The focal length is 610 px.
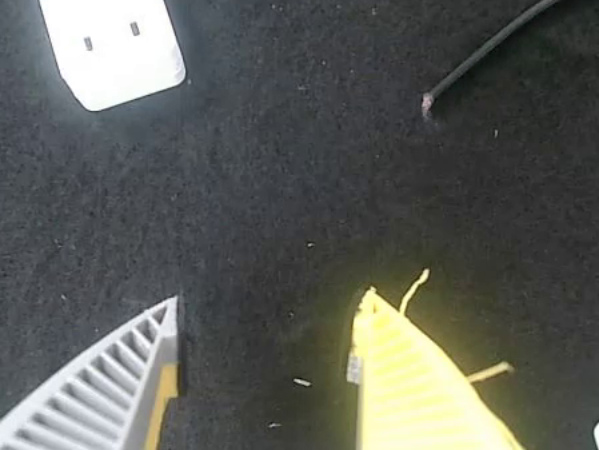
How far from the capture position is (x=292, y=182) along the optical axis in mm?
165

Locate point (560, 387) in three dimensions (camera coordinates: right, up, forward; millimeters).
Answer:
(66, -41, 160)

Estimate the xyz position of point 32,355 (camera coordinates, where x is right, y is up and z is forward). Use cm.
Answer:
(-6.7, -3.3, 14.8)

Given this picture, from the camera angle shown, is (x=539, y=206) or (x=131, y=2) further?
(x=539, y=206)

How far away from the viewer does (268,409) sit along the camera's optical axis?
0.151m

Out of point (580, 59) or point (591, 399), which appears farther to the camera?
point (580, 59)

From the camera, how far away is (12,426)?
84 mm

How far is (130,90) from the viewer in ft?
0.508

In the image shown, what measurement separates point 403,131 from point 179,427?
99 millimetres

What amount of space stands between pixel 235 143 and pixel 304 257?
0.036 m

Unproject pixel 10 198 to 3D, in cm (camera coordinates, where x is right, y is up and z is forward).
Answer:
(-7.7, 0.7, 15.6)

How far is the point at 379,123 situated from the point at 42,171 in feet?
0.306

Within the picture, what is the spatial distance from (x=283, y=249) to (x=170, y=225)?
0.031m

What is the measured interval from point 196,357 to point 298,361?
0.085ft

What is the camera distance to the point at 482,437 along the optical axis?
0.303 feet

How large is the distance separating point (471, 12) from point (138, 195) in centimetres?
11.0

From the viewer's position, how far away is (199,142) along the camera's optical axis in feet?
0.537

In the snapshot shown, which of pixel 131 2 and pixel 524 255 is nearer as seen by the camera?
pixel 131 2

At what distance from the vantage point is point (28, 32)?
0.549ft

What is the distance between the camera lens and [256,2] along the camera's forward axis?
0.175m

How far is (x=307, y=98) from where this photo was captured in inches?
6.69
